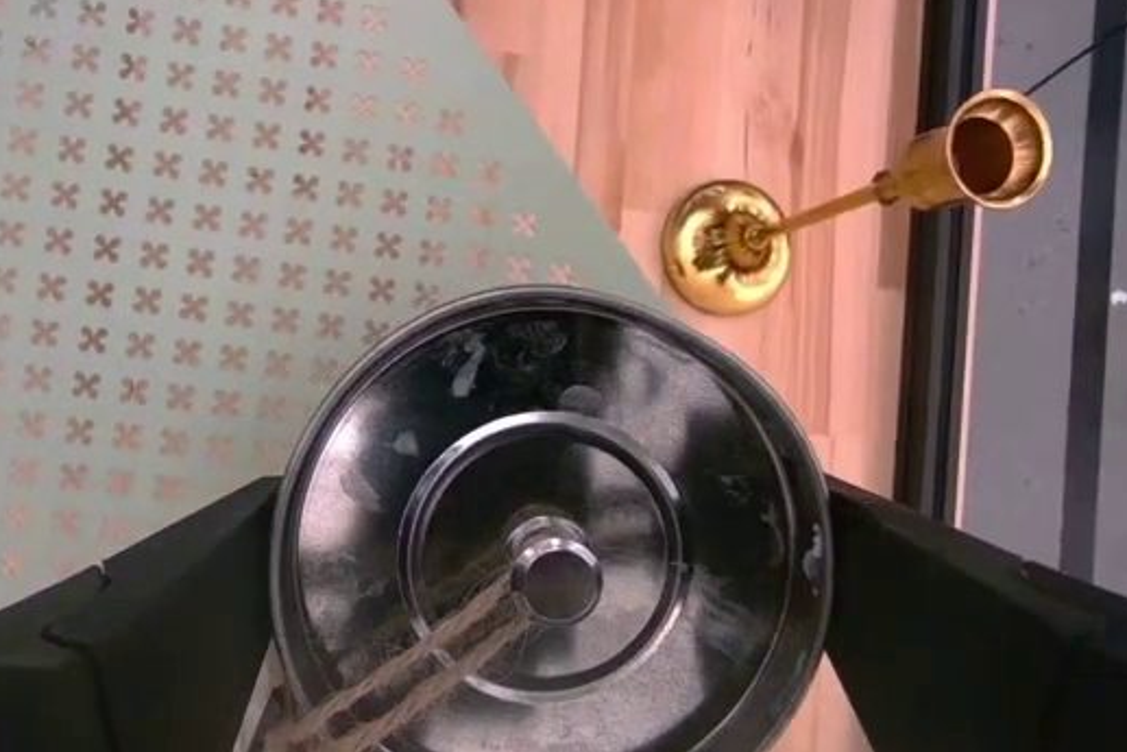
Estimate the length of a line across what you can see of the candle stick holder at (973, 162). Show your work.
Physical span: about 16.0 cm
Edge pixels: (666, 268), (1049, 140)
Span in the image = sqrt((1049 - 666)^2 + (268 - 140)^2) = 404 px
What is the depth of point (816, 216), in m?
0.278
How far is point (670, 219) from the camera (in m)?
0.345
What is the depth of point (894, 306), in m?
0.364
